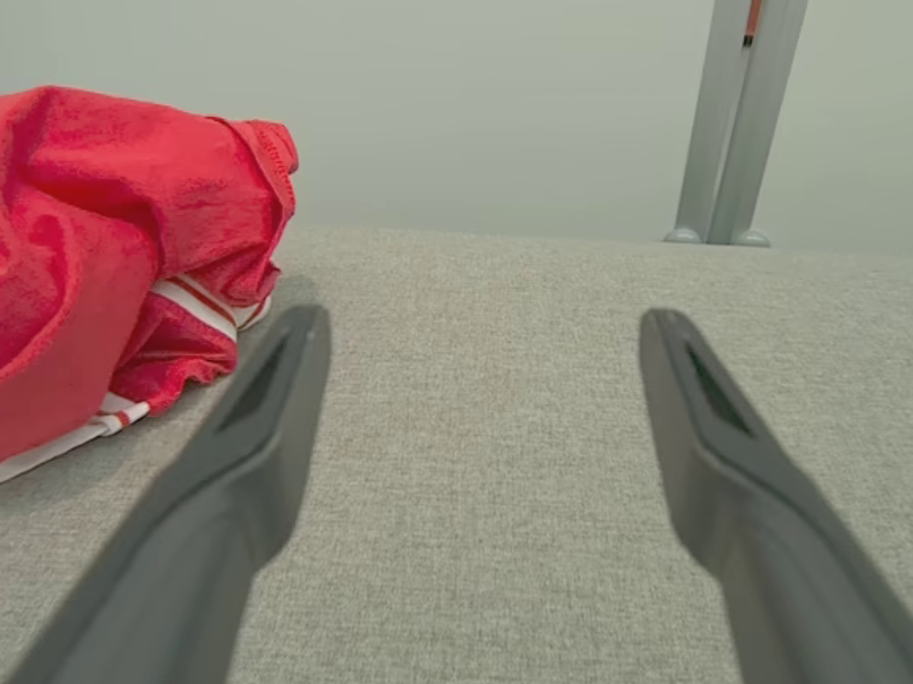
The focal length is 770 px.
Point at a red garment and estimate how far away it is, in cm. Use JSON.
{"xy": [100, 195], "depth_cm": 28.1}
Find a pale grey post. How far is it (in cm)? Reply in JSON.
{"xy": [758, 112], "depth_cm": 70.9}
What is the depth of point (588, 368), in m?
0.33
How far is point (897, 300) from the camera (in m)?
0.40
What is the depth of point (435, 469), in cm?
27.9
